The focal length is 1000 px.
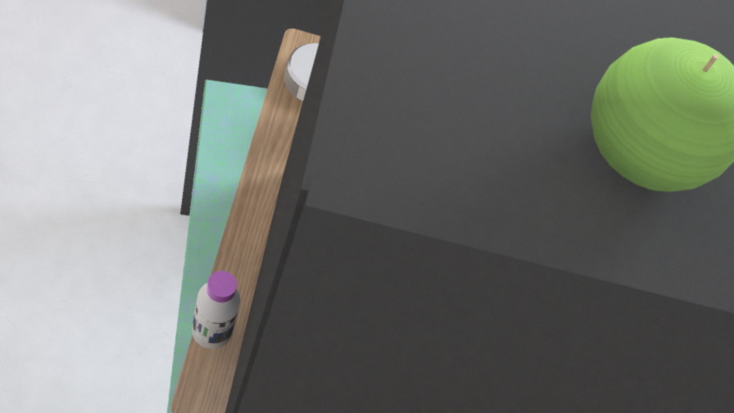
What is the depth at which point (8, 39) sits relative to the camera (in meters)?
2.271

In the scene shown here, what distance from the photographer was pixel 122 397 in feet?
6.211

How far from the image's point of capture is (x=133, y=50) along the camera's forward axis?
91.85 inches

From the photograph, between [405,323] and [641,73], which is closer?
[641,73]

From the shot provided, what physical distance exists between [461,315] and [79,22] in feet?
6.606

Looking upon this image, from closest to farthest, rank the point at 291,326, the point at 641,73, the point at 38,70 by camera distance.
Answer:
the point at 641,73, the point at 291,326, the point at 38,70

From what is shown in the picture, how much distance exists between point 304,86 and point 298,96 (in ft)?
0.072

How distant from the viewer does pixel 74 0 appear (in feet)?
7.784

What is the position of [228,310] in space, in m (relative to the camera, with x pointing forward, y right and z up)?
(1.039, -0.144, -0.109)

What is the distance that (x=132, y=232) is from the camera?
6.830 ft

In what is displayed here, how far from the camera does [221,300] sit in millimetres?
1021

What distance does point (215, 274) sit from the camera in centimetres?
102.6

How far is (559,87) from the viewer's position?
0.540 meters

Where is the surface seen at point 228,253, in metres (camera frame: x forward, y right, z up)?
(1.171, -0.163, -0.055)

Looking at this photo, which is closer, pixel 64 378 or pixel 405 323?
pixel 405 323

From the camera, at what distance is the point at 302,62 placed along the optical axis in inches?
51.35

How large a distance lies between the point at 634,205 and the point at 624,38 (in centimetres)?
11.5

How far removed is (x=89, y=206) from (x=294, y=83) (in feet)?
3.114

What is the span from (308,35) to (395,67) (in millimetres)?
877

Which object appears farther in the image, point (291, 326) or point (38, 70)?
point (38, 70)

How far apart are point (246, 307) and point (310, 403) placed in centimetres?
49.5

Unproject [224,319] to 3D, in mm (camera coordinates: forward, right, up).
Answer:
(1043, -149, -118)

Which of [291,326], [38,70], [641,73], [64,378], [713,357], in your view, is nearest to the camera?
[641,73]
